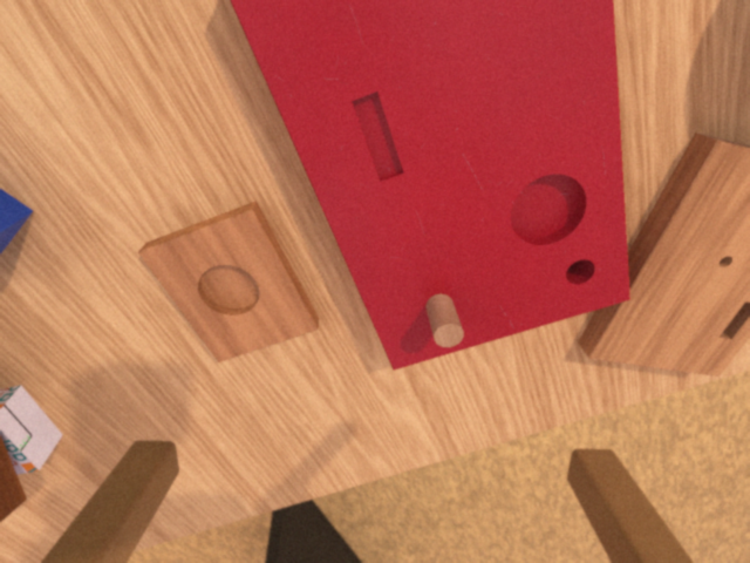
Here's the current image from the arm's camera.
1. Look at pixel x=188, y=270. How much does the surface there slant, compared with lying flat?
0°
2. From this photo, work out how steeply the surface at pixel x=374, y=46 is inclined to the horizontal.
0°
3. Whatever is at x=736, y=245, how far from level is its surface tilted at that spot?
0°
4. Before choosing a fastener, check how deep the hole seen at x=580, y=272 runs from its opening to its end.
0.01 m
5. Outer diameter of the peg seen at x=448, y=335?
0.01 m
